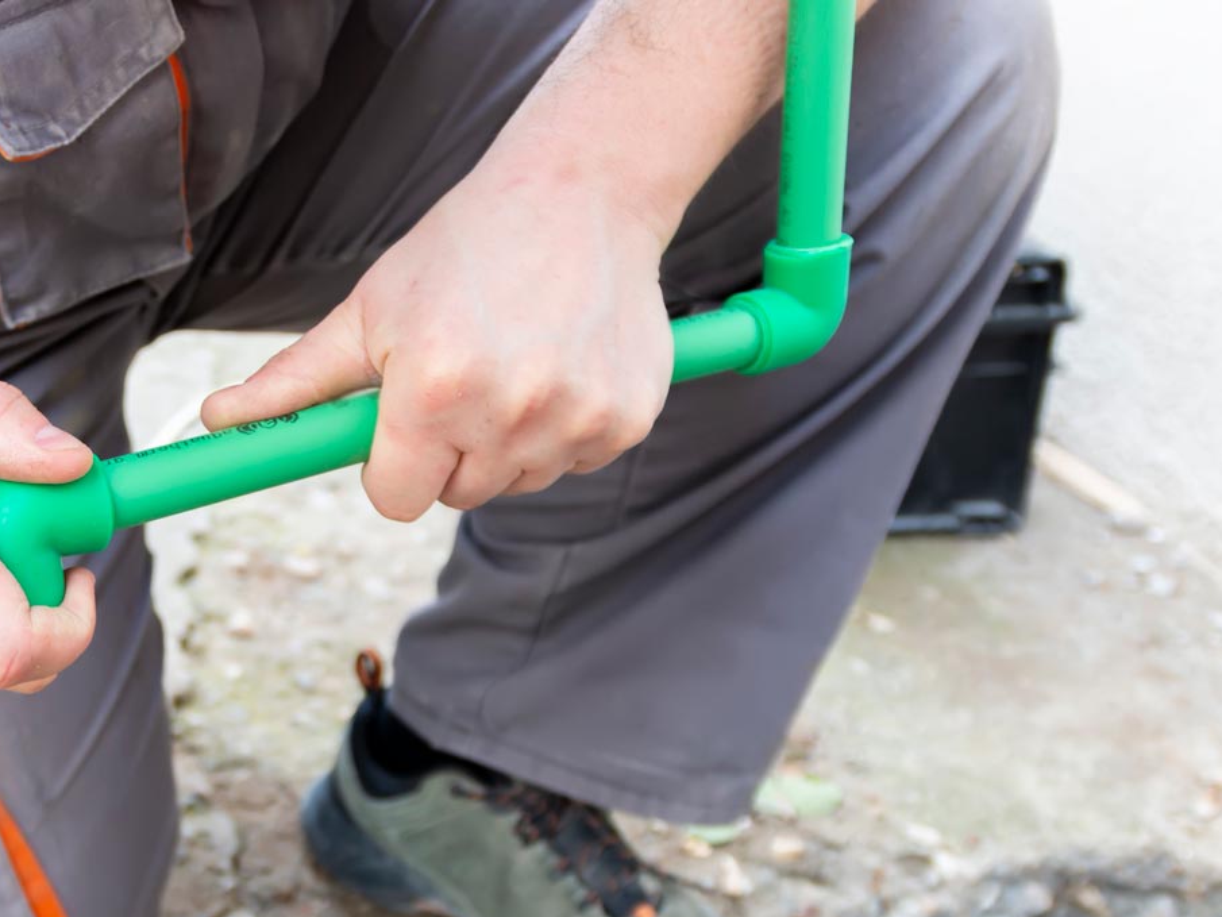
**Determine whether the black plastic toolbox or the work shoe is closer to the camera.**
the work shoe

